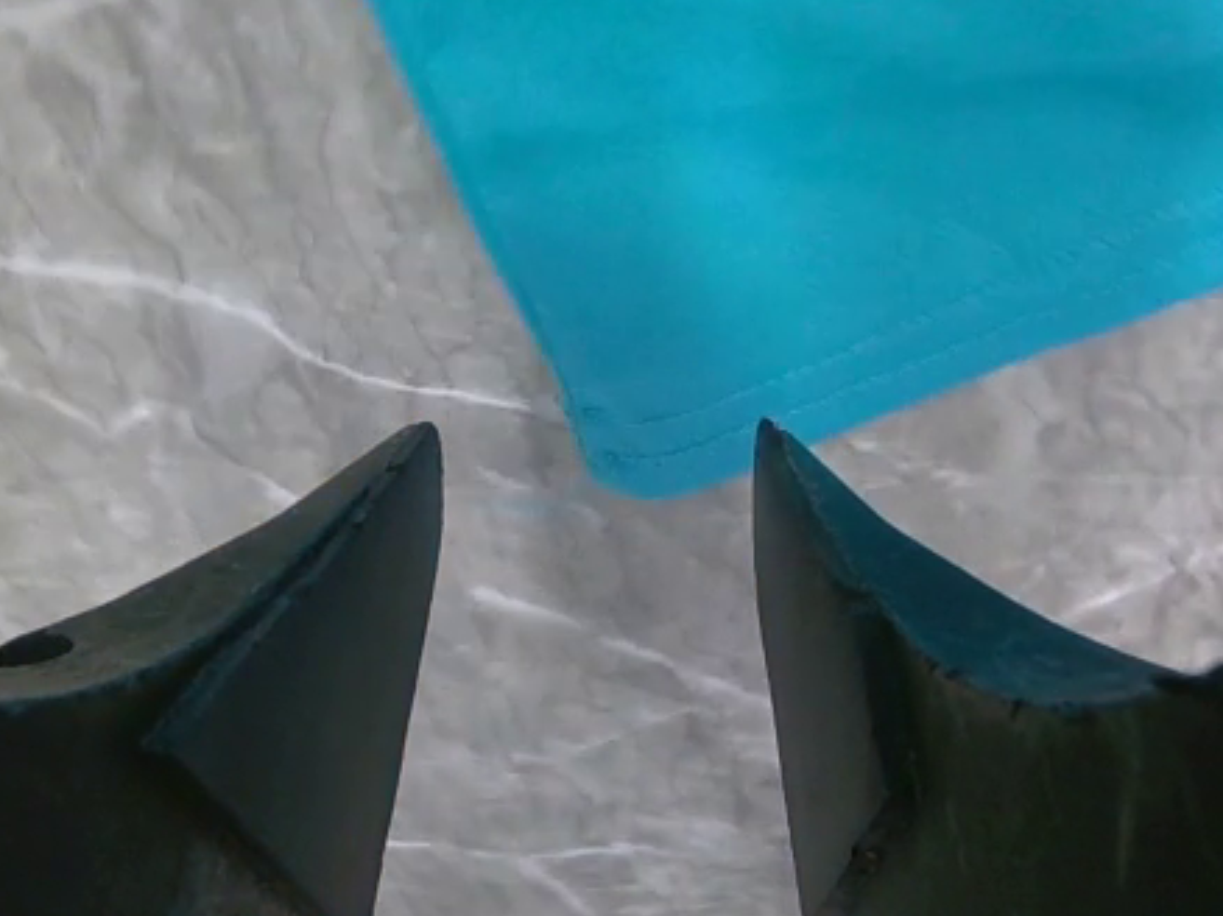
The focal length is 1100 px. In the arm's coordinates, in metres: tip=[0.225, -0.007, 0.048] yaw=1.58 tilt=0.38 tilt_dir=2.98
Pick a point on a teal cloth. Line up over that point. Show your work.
Teal cloth: pixel (883, 20)
Spot straight below the gripper: (586, 315)
Gap right in the image: about 0.044 m
Gap up in the image: about 0.049 m
Image right, in the arm's axes = (cos(yaw), sin(yaw)) = (cos(1.58), sin(1.58)) = (-0.009, 1.000)
Image up, in the arm's axes = (-sin(yaw), cos(yaw)) = (-1.000, -0.009)
Move = gap right * image right + gap up * image up = 0.044 * (-0.009, 1.000) + 0.049 * (-1.000, -0.009) = (-0.049, 0.044) m
New position = tip + move = (0.225, -0.007) + (-0.049, 0.044) = (0.176, 0.037) m
Length of the move = sqrt((-0.049)^2 + 0.044^2) = 0.066 m
Lined up to begin with (within 0.02 m)? 0.066 >= 0.02, so no
